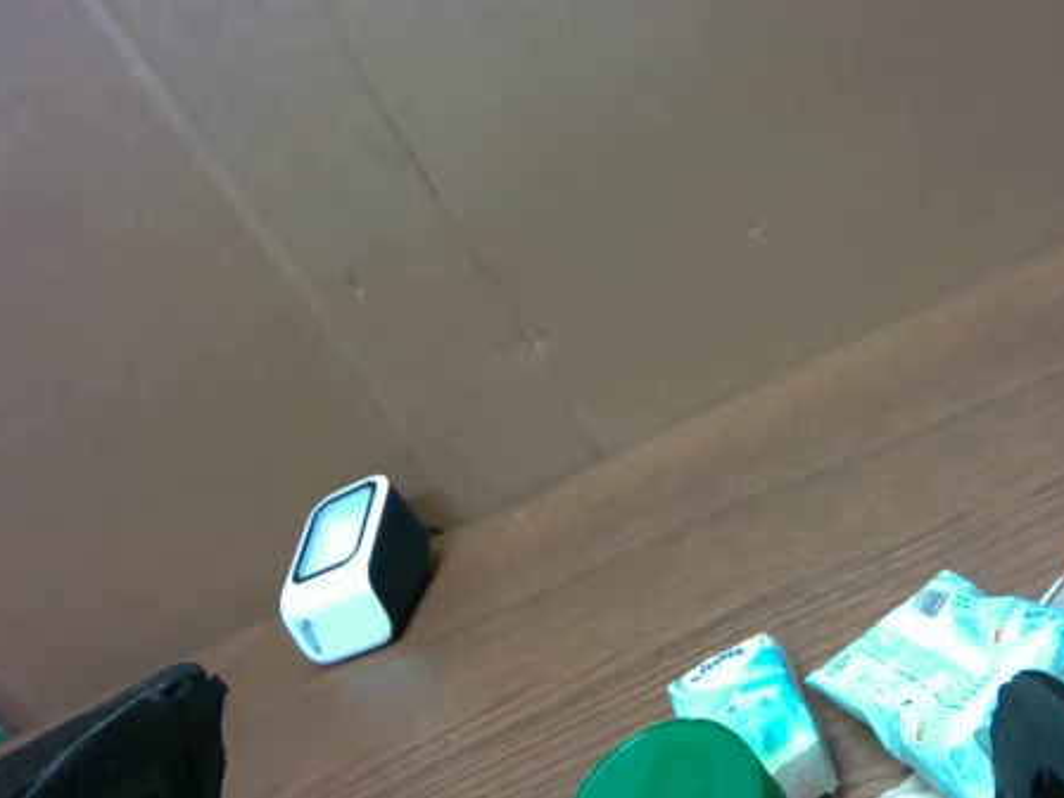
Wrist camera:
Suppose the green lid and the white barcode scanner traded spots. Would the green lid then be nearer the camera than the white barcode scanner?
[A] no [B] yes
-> [A] no
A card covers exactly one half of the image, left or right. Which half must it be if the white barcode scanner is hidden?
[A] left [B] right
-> [A] left
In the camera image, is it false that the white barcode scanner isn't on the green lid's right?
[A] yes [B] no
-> [B] no
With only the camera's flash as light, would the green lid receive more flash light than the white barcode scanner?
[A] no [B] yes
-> [B] yes
